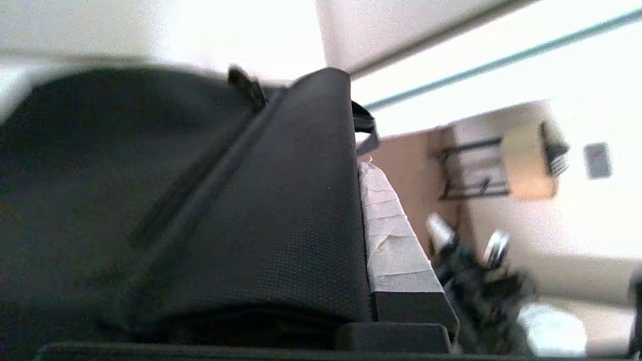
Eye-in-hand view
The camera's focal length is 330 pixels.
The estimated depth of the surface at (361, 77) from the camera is 22.0 inches.
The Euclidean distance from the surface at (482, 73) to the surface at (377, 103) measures 6.4 inches.
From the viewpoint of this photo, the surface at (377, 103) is 20.7 inches away.
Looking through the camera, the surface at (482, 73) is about 16.3 inches away.
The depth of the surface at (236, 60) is 18.7 inches.
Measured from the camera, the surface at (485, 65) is 16.1 inches away.
